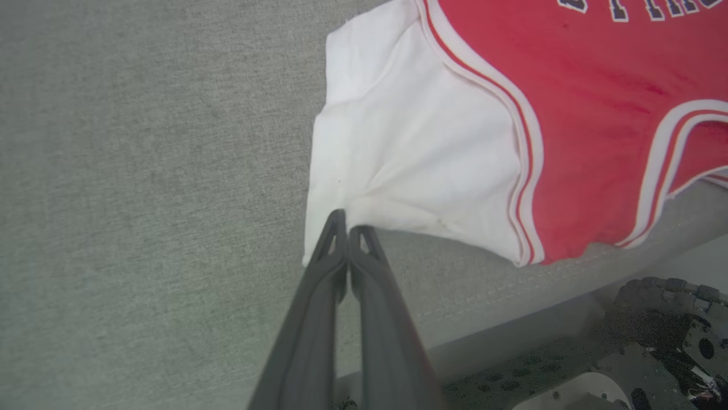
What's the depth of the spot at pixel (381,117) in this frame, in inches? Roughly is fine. 5 inches
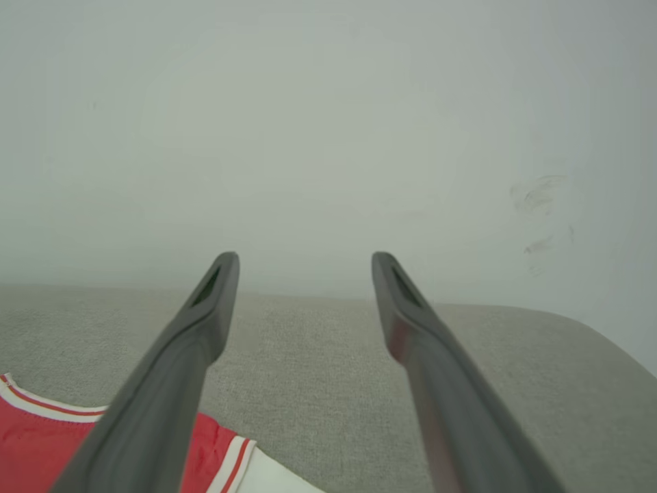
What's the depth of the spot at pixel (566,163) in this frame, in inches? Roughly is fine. 21 inches
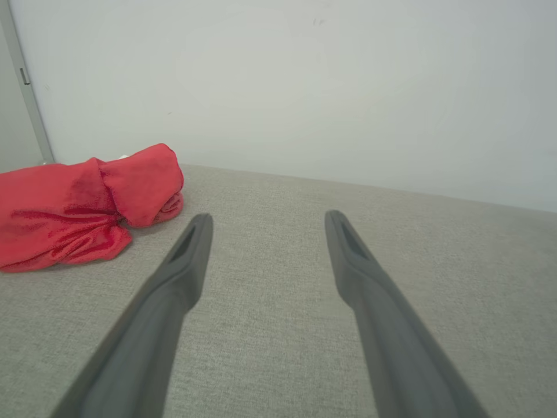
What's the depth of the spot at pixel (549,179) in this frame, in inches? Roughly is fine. 24 inches
